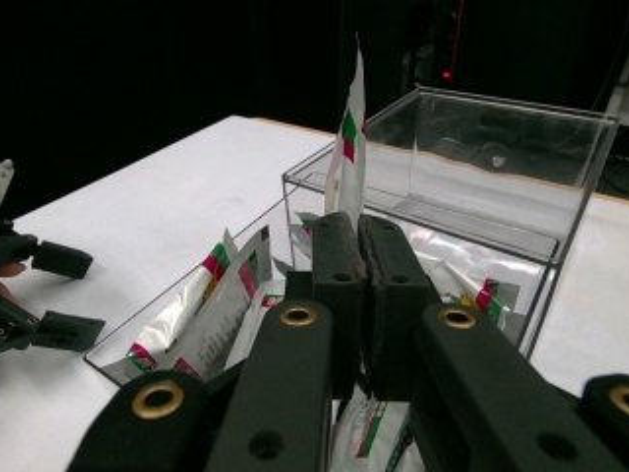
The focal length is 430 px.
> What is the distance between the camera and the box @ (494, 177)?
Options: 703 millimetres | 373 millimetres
373 millimetres
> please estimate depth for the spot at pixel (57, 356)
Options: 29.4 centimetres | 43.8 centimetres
29.4 centimetres
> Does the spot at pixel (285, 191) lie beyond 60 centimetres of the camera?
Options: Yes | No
No
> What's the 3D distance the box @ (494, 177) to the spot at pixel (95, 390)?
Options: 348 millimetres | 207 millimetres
348 millimetres
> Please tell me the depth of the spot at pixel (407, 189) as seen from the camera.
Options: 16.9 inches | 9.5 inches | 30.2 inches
16.9 inches
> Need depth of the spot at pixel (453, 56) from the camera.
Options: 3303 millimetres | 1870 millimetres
1870 millimetres
